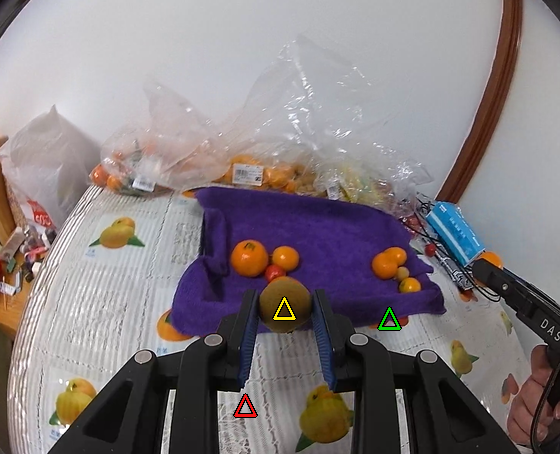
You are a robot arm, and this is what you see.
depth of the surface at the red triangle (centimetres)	16.5
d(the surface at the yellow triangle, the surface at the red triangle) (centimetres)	14.3
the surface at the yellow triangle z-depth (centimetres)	10.3
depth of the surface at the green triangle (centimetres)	27.4
